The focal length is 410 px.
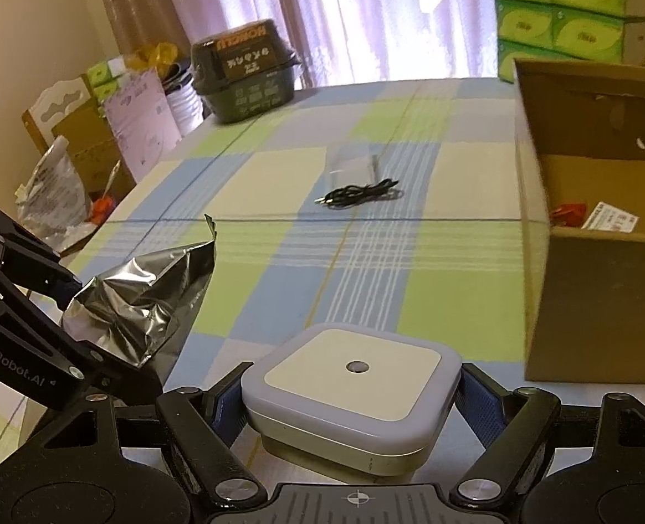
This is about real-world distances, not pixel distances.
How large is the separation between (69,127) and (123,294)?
1.331 meters

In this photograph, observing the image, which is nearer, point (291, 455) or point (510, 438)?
point (510, 438)

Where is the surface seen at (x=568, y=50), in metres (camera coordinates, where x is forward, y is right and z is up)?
(0.501, 0.375, 0.335)

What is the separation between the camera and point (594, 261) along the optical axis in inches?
6.85

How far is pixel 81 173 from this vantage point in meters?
1.246

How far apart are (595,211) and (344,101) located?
0.543 meters

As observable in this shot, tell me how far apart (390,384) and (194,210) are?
19.43 inches

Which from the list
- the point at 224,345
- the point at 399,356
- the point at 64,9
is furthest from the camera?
the point at 64,9

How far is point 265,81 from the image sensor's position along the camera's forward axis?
731 millimetres

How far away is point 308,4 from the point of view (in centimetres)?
141.2

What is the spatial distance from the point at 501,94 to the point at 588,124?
9.95 inches

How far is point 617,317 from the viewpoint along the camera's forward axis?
0.623 ft

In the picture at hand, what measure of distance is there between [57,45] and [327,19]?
51.86 inches

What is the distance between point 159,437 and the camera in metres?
0.086

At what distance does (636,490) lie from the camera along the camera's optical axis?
0.145ft

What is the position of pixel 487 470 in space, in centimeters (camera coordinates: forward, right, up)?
(6.0, 2.8, -3.6)

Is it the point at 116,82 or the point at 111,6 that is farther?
the point at 111,6

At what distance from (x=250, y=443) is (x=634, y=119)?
1.737 feet

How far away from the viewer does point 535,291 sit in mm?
223

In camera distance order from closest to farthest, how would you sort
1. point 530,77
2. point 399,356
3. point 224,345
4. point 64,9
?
1. point 399,356
2. point 224,345
3. point 530,77
4. point 64,9

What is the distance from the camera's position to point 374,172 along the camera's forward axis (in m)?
0.511

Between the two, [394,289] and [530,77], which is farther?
[530,77]

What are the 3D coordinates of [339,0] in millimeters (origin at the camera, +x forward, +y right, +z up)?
(1400, 46, 1028)
